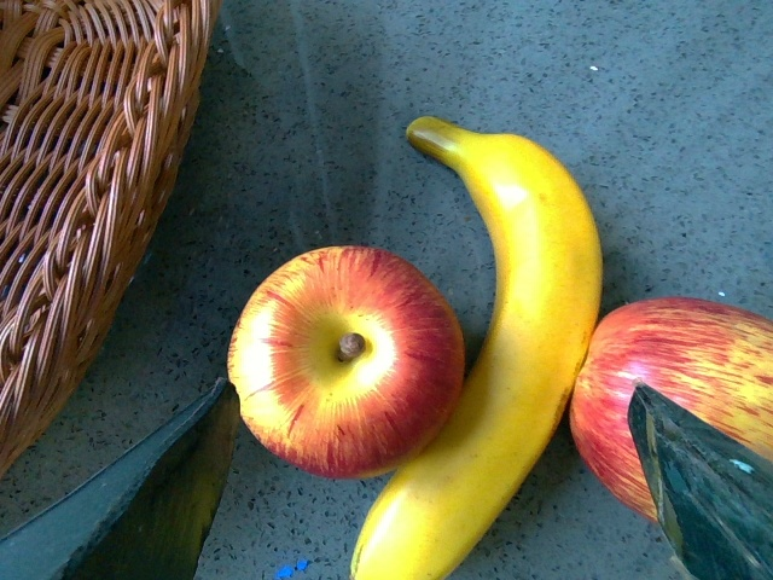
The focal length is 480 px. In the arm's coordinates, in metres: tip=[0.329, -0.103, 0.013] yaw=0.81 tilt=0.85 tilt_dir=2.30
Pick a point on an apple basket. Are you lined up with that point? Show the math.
Apple basket: at (100, 75)
Where the gripper would land, going straight down: (405, 409)
Gap right in the image ≈ -0.127 m
Gap up in the image ≈ 0.142 m
Image right, in the arm's axes = (cos(yaw), sin(yaw)) = (cos(0.81), sin(0.81)) = (0.689, 0.724)
Image up, in the arm's axes = (-sin(yaw), cos(yaw)) = (-0.724, 0.689)
Move = gap right × image right + gap up × image up = -0.127 × (0.689, 0.724) + 0.142 × (-0.724, 0.689) = (-0.190, 0.006) m
New position = tip + move = (0.329, -0.103) + (-0.190, 0.006) = (0.139, -0.097) m
Length of the move = √((-0.190)² + 0.006²) = 0.190 m
Lined up (within 0.02 m)? 0.190 ≥ 0.02, so no
